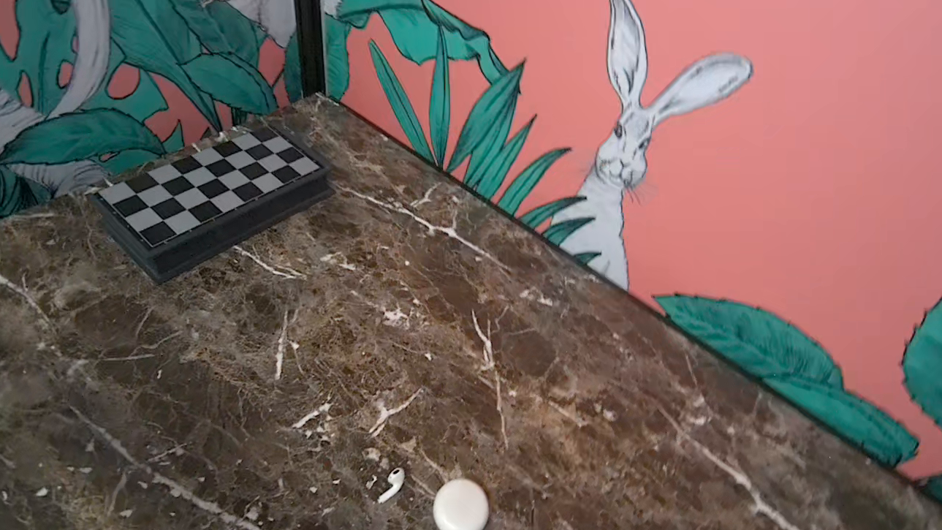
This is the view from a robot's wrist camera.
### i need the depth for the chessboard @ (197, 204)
57.3 centimeters

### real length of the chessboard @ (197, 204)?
24.8 centimeters

